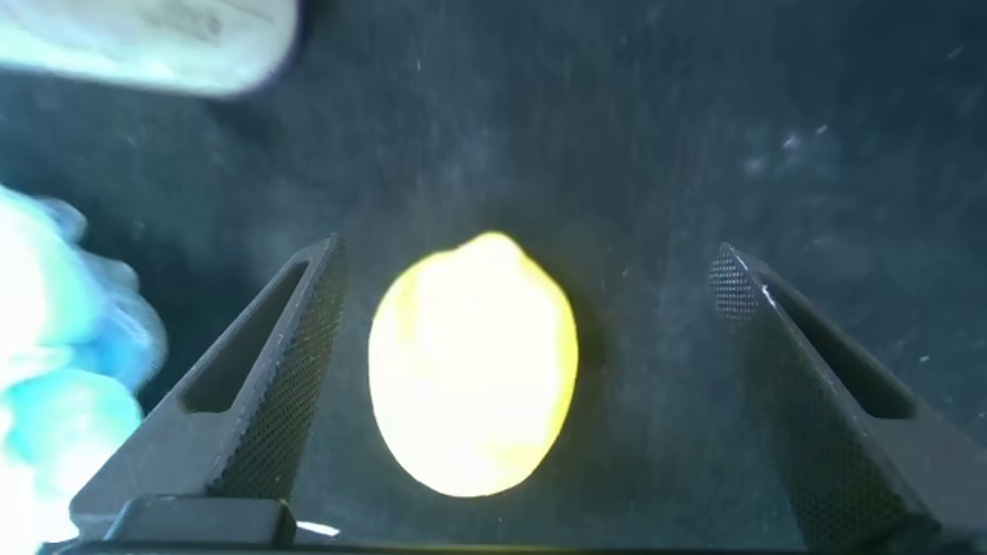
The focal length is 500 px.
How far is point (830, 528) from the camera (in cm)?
8.0
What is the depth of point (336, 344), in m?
0.197
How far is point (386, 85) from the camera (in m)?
0.167
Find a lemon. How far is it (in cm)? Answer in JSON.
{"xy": [474, 370], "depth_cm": 13.9}
